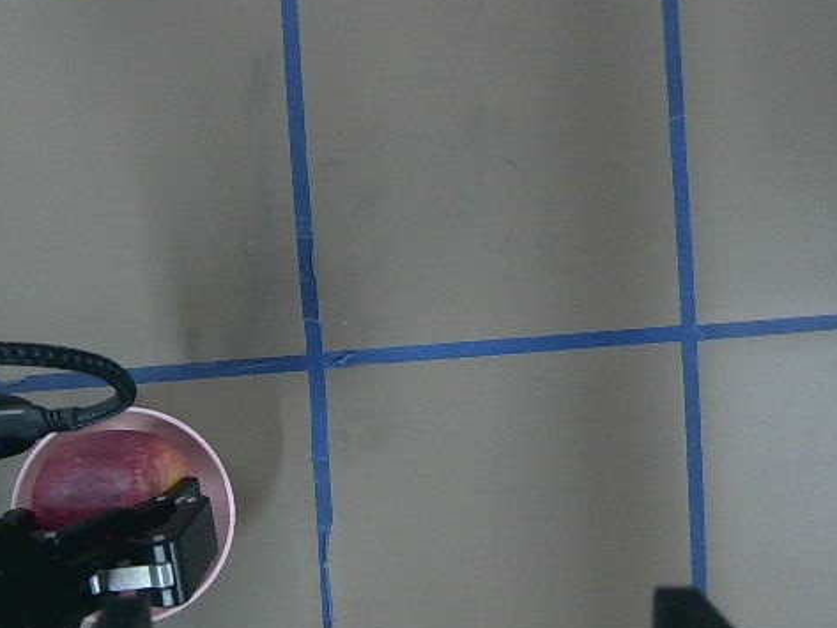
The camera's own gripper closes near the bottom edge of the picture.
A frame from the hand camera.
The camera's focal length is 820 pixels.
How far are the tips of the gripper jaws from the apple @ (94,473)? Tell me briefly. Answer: About 11.3 in from the apple @ (94,473).
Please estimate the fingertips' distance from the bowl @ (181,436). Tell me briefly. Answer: 12.5 in from the fingertips.
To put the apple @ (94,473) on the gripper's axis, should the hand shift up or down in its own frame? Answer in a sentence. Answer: The gripper should go down.
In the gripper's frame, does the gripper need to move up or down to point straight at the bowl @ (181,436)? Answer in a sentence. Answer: Go down.
